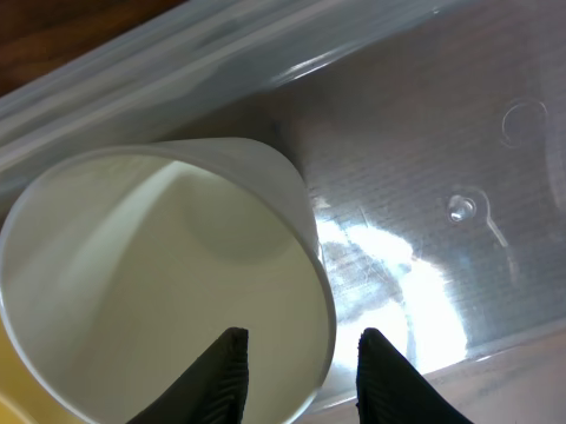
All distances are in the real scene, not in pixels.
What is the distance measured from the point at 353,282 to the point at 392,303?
0.022 metres

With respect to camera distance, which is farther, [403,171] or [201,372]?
[403,171]

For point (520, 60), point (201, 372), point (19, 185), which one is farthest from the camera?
point (19, 185)

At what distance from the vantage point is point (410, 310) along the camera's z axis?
0.588 ft

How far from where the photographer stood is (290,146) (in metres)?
0.155

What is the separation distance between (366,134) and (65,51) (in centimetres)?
12.0

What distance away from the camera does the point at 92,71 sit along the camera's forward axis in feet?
0.489

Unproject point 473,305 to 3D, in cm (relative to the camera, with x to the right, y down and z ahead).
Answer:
(9.0, 4.4, 17.8)

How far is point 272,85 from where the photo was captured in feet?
0.484

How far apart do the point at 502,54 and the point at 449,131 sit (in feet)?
0.109

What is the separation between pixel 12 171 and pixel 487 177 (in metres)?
0.199

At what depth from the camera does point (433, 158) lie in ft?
0.509

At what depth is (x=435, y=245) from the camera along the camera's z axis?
0.168 meters

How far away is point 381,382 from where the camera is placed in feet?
0.227

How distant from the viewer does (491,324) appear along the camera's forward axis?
0.181 metres

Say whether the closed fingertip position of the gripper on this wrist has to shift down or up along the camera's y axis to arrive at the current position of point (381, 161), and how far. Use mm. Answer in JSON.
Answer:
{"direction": "up", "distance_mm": 54}

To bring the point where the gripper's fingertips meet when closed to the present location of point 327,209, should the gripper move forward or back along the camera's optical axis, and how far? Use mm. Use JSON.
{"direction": "forward", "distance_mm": 69}

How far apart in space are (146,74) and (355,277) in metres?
0.122

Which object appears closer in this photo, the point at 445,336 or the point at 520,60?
the point at 520,60

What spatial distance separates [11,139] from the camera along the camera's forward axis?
15.8 centimetres

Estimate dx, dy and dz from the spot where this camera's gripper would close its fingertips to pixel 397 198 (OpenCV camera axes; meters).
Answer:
(0.046, -0.040, 0.066)

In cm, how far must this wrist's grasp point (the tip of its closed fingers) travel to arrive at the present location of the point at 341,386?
12.0

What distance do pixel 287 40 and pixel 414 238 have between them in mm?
97

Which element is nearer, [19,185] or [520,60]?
[520,60]

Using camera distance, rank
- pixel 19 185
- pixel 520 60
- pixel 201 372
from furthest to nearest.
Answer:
pixel 19 185 > pixel 520 60 > pixel 201 372

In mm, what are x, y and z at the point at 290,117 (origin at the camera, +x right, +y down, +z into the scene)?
(3, -38, 152)

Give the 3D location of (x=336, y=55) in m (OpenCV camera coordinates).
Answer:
(0.020, -0.059, 0.143)
